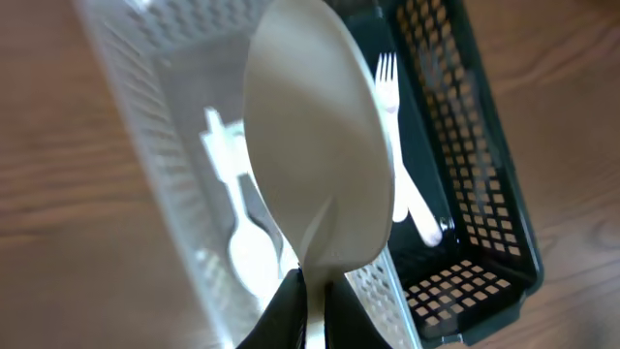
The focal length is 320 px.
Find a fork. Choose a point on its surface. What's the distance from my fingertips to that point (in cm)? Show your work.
Where the fingertips would meet: pixel (308, 286), depth: about 9.5 cm
Fork: pixel (410, 202), depth: about 31.0 cm
Ahead = object depth - fingertip depth = 31.0 - 9.5 = 21.5 cm
Right of the fingertips: about 9.8 cm
Down from the fingertips: about -0.7 cm
Straight-line distance = sqrt(ahead^2 + right^2 + down^2) = sqrt(21.5^2 + 9.8^2 + (-0.7)^2) = 23.6 cm
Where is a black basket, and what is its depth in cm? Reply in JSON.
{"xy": [470, 279], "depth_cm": 28.7}
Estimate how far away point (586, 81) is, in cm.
37.3
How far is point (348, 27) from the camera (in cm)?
29.1
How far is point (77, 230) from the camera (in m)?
0.262
